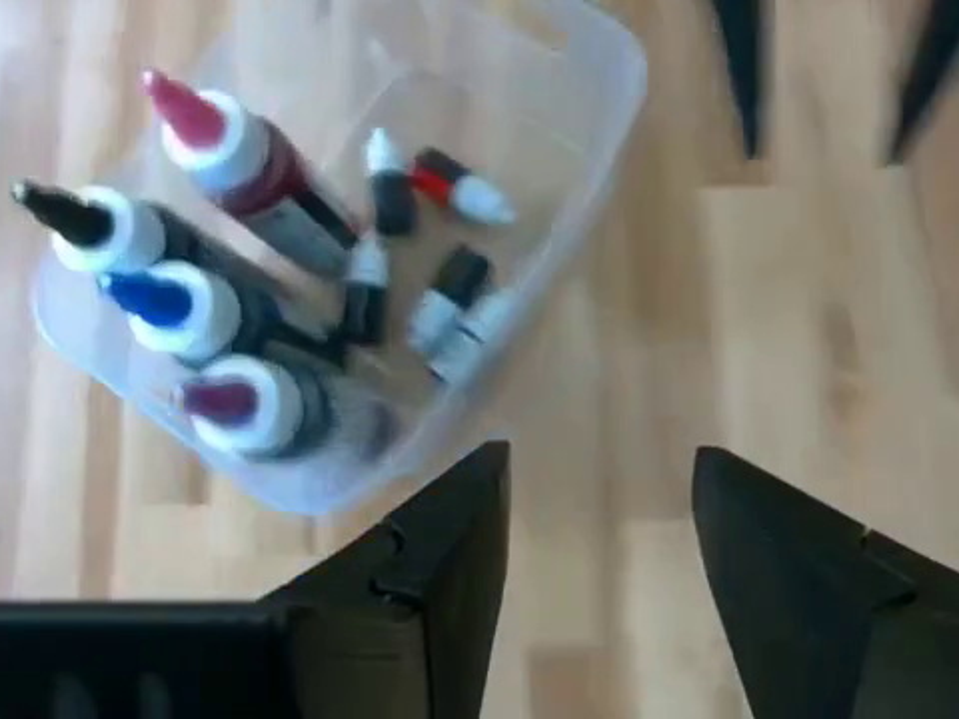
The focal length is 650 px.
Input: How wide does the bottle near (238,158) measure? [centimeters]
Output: 3.2 centimeters
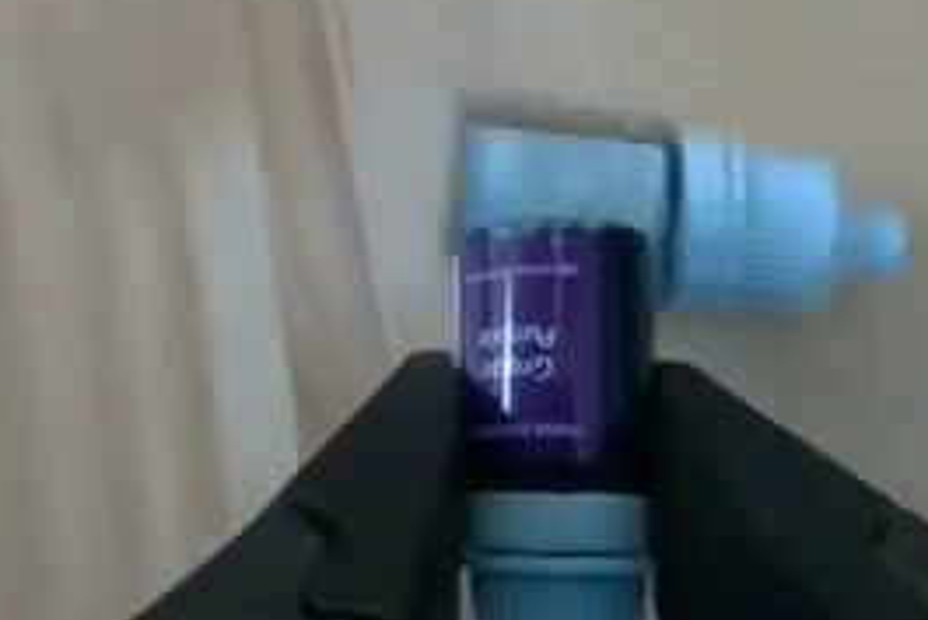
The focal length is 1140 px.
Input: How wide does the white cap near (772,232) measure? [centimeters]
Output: 1.7 centimeters
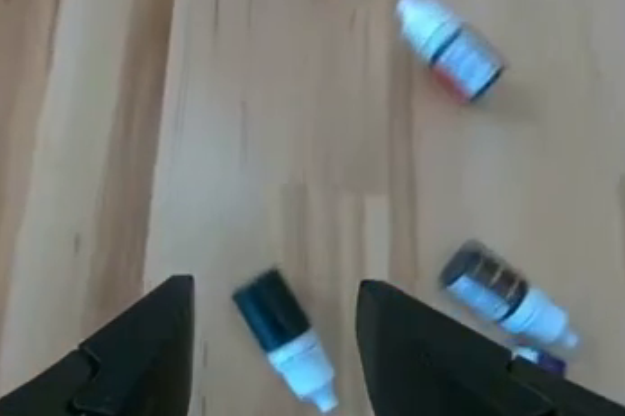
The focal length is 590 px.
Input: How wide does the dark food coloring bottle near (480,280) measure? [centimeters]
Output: 1.7 centimeters
